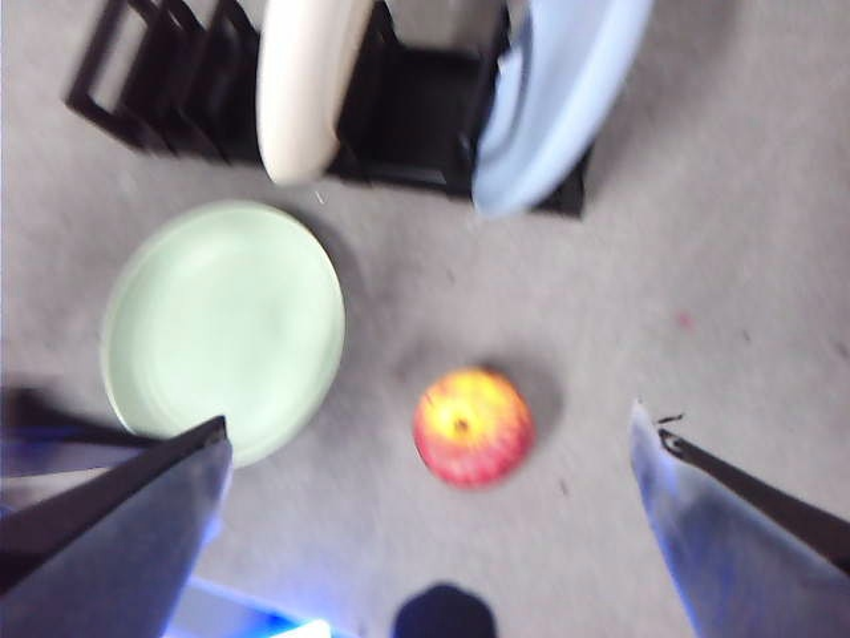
Between the apple at pixel column 474, row 428 and the plate at pixel column 223, row 326, the lens is nearest to the apple.
A grasp on the apple at pixel column 474, row 428 requires a jaw opening of about 6.8 centimetres.
Between the apple at pixel column 474, row 428 and the rack at pixel column 400, row 120, the distance is 25.1 centimetres.
